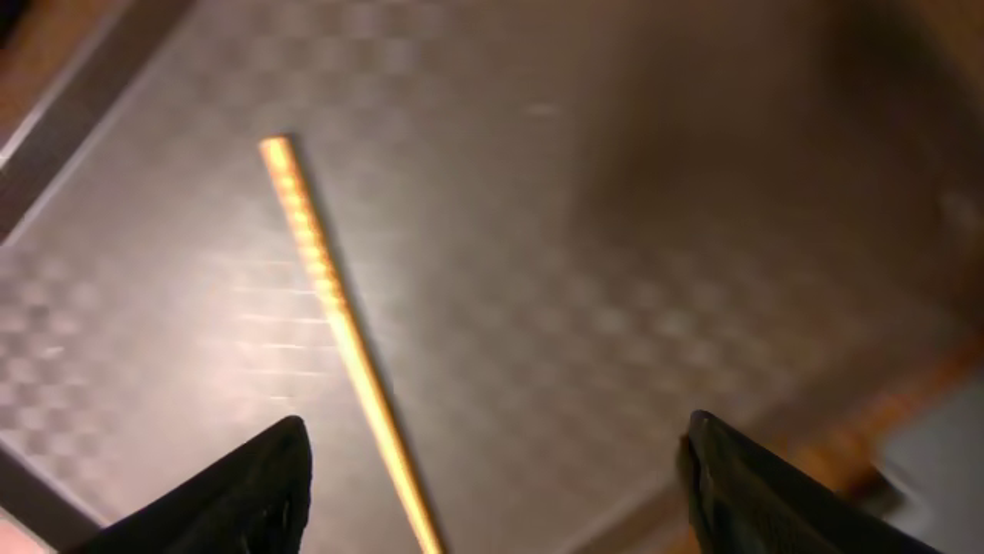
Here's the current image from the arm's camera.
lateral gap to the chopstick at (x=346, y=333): Left: 61 millimetres.
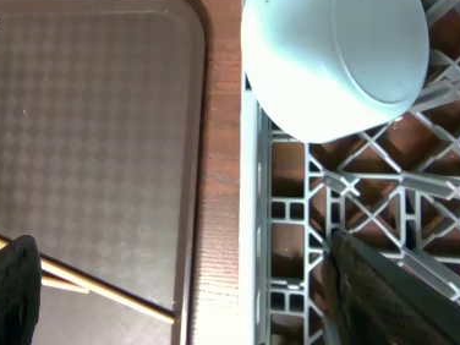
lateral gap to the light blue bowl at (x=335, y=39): Right: 79 millimetres.
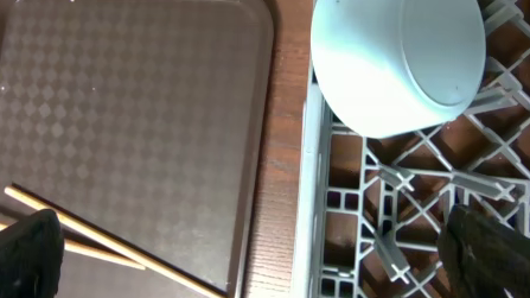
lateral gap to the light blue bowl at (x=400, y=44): Right: 81 millimetres.
